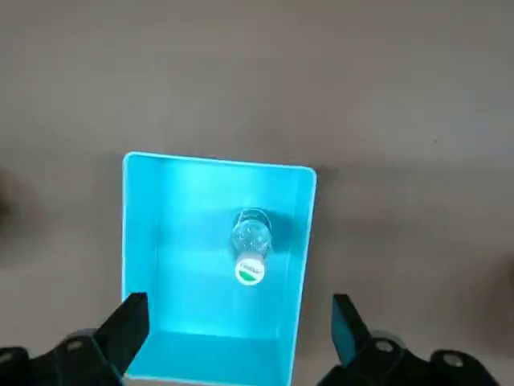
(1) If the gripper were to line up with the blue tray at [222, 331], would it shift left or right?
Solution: left
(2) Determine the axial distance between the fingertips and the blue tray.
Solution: 0.348 m
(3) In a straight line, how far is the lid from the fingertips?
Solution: 0.168 m
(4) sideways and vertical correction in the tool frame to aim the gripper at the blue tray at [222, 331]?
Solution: left 0.060 m, then down 0.224 m
